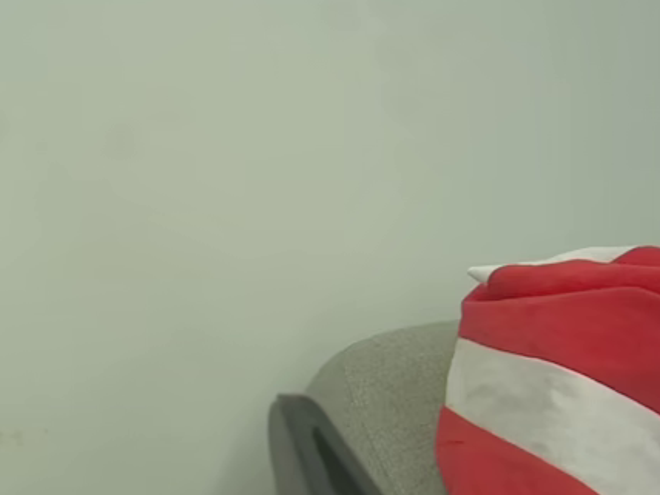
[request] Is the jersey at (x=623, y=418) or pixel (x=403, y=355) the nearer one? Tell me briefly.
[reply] The jersey at (x=623, y=418) is nearer the lens.
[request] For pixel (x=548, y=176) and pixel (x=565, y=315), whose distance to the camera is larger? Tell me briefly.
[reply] Pixel (x=548, y=176) is the farther one.
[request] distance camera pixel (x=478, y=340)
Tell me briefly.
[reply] It's roughly 0.391 m from the lens.
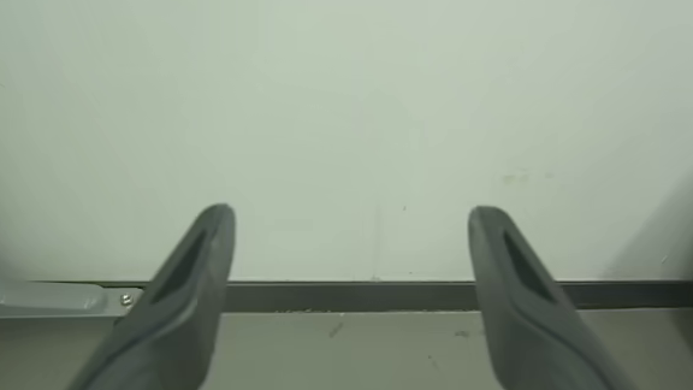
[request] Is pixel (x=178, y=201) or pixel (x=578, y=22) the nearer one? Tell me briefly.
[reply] Pixel (x=578, y=22) is nearer the lens.
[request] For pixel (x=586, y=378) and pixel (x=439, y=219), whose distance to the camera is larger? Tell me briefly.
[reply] Pixel (x=439, y=219) is the farther one.
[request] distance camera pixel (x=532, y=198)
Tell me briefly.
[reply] It's roughly 0.690 m from the lens.
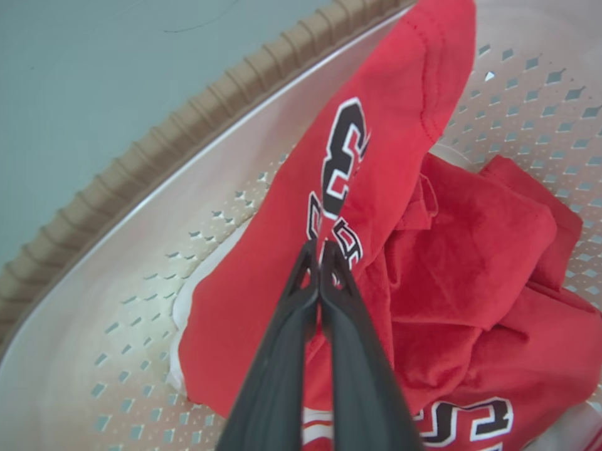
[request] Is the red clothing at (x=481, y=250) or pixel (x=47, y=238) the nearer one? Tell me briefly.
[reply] Pixel (x=47, y=238) is nearer the lens.
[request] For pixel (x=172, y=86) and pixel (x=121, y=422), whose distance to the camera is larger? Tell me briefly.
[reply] Pixel (x=172, y=86) is the farther one.
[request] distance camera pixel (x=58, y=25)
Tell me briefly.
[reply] It's roughly 0.255 m from the lens.
